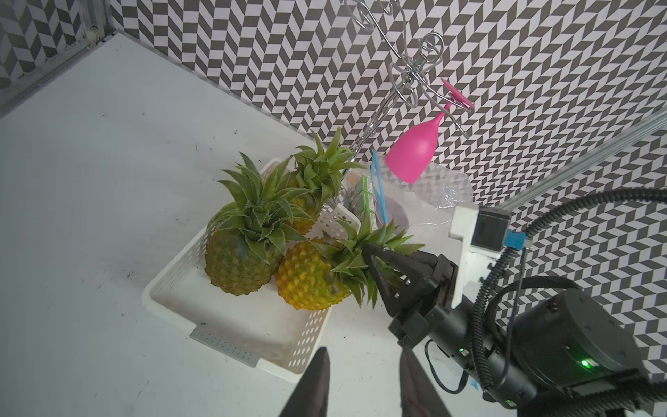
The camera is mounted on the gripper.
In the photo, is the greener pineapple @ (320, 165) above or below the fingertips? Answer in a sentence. In the photo, the greener pineapple @ (320, 165) is above the fingertips.
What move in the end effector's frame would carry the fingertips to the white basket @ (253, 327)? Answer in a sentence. The gripper should go 148 mm to the left, 217 mm down and 191 mm forward.
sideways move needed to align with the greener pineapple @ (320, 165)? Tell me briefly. Close to 43 mm to the left.
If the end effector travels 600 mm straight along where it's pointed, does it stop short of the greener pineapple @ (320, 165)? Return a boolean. False
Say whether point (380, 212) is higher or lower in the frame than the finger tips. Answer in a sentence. Point (380, 212) is higher in the frame.
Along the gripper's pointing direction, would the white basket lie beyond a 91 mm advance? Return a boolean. True
